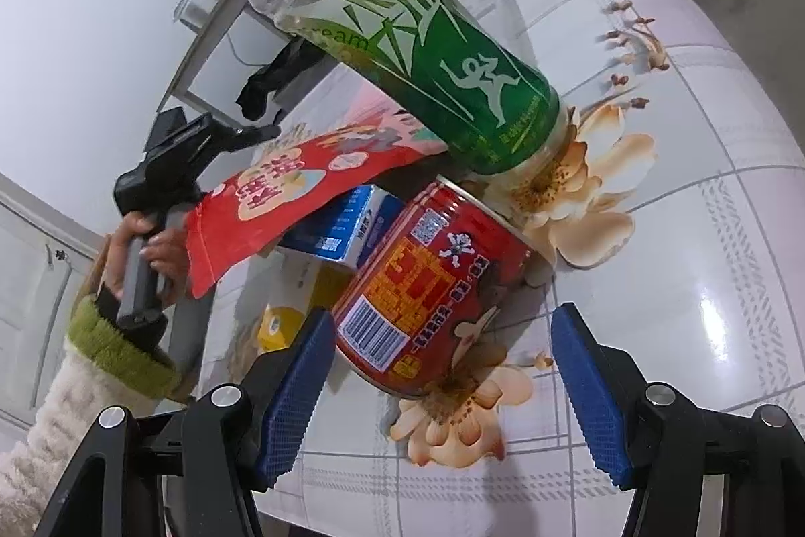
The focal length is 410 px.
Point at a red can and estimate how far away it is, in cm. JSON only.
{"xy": [450, 260], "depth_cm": 16.6}
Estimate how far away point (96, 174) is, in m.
1.132
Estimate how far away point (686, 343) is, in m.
0.130
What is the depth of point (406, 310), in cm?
16.5
